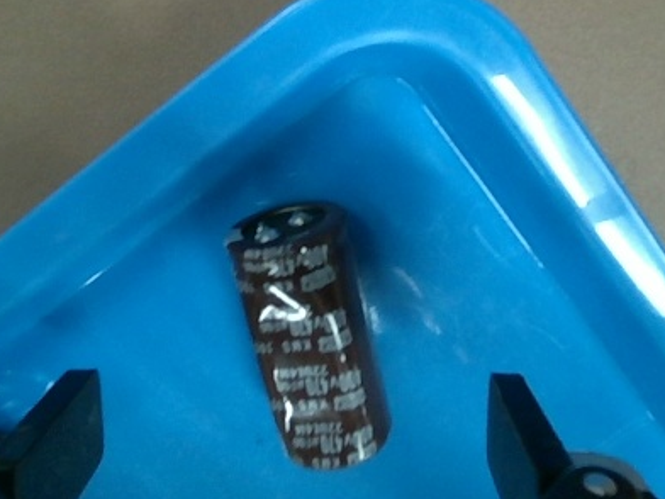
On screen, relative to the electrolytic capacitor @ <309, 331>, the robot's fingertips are lower.
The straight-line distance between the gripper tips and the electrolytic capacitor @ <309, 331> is 1.1in.
